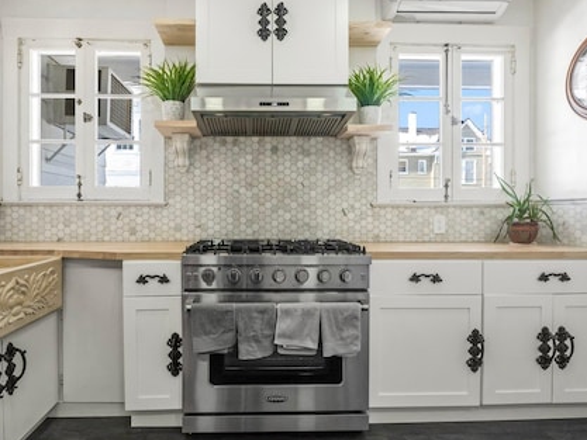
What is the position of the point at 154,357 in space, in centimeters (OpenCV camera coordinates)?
(-71, 70, 215)

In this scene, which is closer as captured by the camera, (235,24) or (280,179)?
(235,24)

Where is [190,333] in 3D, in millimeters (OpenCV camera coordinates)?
(-510, 560, 2110)

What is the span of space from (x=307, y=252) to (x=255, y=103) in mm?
830

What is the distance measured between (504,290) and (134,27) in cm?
272

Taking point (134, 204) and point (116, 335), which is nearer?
point (116, 335)

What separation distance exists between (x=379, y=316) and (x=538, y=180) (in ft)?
5.32

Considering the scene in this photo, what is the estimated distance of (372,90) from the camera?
2.69 meters

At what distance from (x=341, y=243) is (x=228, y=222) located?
0.80 m

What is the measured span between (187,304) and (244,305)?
0.28 meters

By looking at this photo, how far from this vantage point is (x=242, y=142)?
2.84 metres

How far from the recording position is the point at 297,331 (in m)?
2.07

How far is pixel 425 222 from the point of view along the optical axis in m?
2.99

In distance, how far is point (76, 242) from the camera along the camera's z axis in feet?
8.88

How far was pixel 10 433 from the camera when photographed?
70.6 inches

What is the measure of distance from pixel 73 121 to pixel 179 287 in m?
1.47

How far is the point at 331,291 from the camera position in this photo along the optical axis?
2.19m

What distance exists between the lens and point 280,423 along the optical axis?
2.15 metres

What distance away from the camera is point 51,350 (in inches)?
85.2

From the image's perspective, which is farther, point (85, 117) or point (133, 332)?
point (85, 117)

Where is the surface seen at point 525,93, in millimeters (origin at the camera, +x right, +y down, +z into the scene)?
(1559, -859, 3075)
